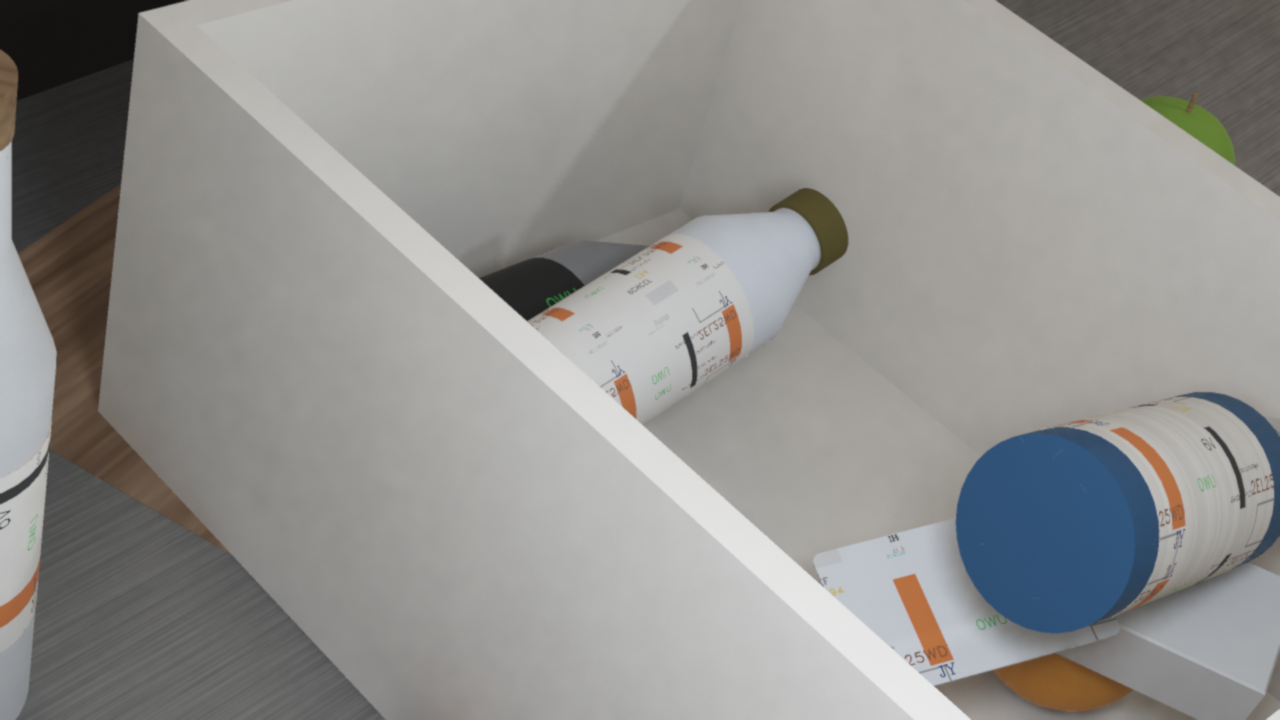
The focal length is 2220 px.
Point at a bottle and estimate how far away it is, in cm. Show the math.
Location: (694, 301)
Opposite edges: (665, 237), (740, 360)
Apparent span = √((740 − 665)² + (360 − 237)²) = 144 px
Real span ≈ 5.1 cm
Distance = focal length × real span / apparent span = 2220 × 5.1 / 144 = 78.6 cm
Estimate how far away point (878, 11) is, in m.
0.858
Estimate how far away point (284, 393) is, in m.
0.706
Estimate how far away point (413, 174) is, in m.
0.825
